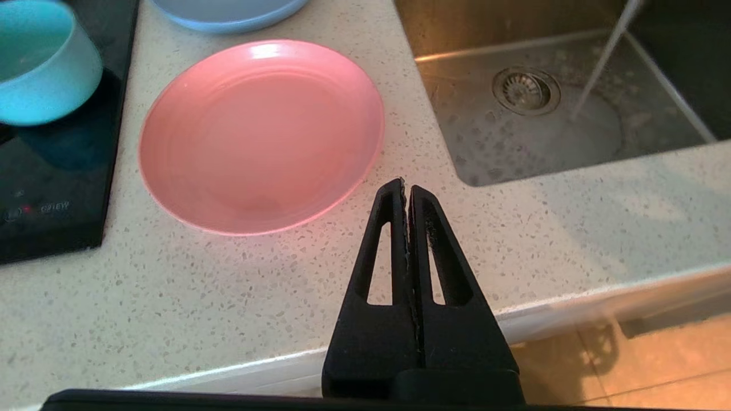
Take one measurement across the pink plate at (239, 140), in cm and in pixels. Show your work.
Physical size ≈ 20.5 cm
Opposite edges: (139, 157), (383, 118)
Apparent size = √((383 − 139)² + (157 − 118)²) = 247 px
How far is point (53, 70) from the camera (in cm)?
31.6
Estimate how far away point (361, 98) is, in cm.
33.3
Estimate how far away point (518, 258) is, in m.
0.282
